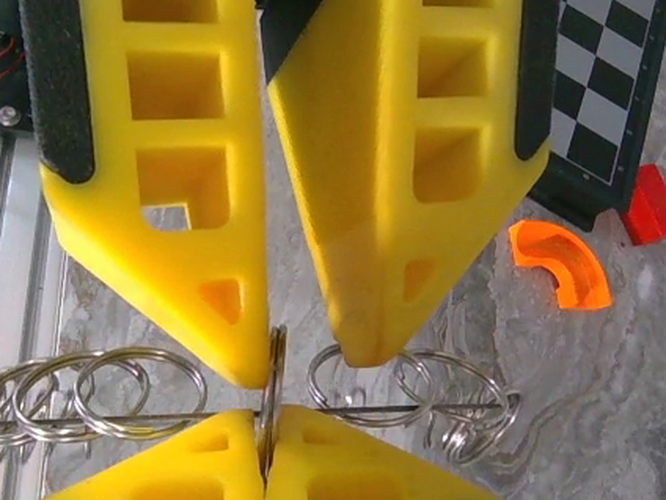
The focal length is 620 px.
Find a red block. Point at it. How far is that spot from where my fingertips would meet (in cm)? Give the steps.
Where the fingertips would meet: at (263, 440), depth ≈ 9.3 cm
Red block: at (652, 203), depth ≈ 48.7 cm
Forward = object depth − fingertip depth = 48.7 − 9.3 = 39.4 cm
Right of the fingertips ≈ 31.6 cm
Down from the fingertips ≈ -3.9 cm
Distance = √(forward² + right² + down²) = √(39.4² + 31.6² + (-3.9)²) = 50.7 cm
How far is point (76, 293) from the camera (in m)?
0.385
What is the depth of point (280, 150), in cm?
45.7
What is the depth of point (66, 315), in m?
0.379
